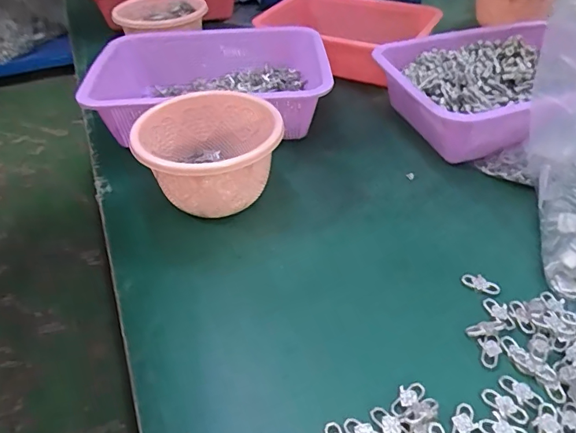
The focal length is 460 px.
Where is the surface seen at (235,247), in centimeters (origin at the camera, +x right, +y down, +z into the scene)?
(-5.2, 3.0, 45.3)

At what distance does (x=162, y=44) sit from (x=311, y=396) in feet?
1.690

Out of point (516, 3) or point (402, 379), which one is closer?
point (402, 379)

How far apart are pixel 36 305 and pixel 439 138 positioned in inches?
46.20

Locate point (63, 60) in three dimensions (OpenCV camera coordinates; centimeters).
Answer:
(-92.4, -64.1, 189.2)

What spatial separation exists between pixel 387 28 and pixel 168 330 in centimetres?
77.0

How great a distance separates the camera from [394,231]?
1.528 feet

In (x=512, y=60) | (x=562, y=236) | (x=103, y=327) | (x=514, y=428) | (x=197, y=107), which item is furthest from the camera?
(x=103, y=327)

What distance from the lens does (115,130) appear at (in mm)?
548

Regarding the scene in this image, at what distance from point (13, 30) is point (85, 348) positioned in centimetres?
139.0

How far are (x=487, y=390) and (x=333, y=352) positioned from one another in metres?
0.114

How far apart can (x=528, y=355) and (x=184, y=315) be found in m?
0.275

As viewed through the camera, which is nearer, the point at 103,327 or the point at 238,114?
the point at 238,114

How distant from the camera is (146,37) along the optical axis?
0.635 meters

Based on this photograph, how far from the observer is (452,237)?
46.2 centimetres

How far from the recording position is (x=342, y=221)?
47.1 centimetres

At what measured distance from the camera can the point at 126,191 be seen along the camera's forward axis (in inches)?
20.78

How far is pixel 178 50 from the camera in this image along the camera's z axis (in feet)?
2.161

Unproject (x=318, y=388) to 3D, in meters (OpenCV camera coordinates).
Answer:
(0.023, 0.127, 0.341)

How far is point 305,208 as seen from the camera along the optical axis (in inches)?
18.92

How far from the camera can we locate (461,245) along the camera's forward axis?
0.451 metres

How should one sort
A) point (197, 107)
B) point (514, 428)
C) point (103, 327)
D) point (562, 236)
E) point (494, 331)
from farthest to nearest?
1. point (103, 327)
2. point (197, 107)
3. point (562, 236)
4. point (494, 331)
5. point (514, 428)

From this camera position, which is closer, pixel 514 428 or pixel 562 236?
pixel 514 428
